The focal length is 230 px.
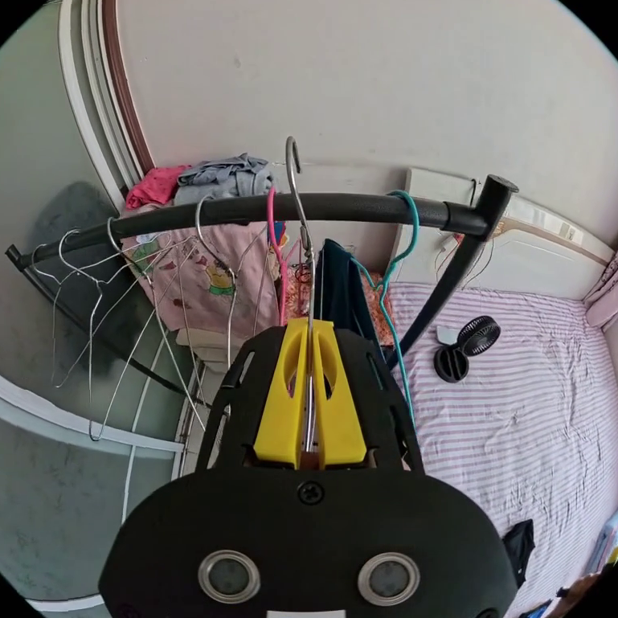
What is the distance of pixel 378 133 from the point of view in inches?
29.32

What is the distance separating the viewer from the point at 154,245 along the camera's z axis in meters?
0.842

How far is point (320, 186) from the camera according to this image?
956mm

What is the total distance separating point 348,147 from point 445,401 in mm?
1205

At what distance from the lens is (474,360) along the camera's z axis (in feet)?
3.253

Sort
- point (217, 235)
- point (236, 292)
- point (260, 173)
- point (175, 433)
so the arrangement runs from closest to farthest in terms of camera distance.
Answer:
point (260, 173) < point (217, 235) < point (236, 292) < point (175, 433)

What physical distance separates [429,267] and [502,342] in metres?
0.633

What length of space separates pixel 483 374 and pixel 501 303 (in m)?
0.563

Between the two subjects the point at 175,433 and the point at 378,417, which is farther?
the point at 175,433

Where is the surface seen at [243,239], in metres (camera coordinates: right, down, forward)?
(-0.234, -0.255, 0.781)

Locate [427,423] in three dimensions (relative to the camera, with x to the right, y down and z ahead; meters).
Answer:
(0.534, 0.507, 0.857)

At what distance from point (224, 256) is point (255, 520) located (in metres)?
0.904

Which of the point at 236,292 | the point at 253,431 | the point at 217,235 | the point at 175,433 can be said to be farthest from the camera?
the point at 175,433

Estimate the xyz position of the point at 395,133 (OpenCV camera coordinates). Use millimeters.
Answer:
(356, -721, 730)

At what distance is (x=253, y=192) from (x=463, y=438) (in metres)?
1.311

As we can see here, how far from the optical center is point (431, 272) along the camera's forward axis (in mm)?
1194

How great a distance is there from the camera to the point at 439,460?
0.759 m

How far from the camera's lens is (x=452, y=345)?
101.9cm

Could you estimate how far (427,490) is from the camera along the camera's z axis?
43mm

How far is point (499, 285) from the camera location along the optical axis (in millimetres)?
1184

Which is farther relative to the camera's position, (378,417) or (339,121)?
(339,121)

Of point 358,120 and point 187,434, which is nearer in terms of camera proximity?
point 358,120

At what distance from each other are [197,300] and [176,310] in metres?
0.223
